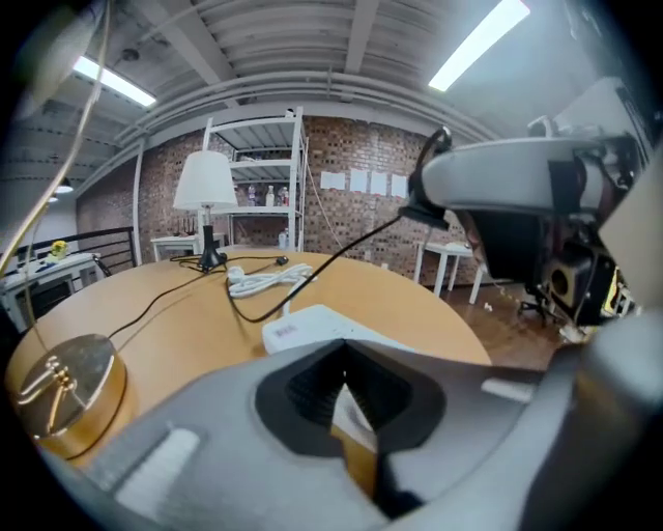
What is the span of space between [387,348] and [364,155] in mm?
2022

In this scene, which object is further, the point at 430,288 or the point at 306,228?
the point at 430,288

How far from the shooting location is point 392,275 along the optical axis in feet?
1.49

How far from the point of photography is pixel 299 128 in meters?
1.02

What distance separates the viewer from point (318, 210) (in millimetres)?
1708

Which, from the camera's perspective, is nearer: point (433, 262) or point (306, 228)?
point (306, 228)

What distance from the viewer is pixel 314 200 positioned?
66.02 inches

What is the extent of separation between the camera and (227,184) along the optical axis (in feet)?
1.26

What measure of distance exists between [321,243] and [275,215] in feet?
2.05

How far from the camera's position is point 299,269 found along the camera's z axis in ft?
1.18

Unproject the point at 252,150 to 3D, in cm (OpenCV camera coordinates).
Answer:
(-95.7, -128.2, 141.5)

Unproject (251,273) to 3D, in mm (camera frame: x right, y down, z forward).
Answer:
(-233, 27, 394)

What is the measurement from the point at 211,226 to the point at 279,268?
0.871 ft

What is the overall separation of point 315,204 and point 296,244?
49.5 cm

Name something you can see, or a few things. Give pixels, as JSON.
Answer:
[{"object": "tube light", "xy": [483, 43]}]

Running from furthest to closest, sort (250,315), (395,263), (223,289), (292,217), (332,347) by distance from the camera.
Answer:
(395,263), (292,217), (223,289), (250,315), (332,347)

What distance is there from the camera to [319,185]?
163.7 cm

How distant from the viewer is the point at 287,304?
0.22 metres
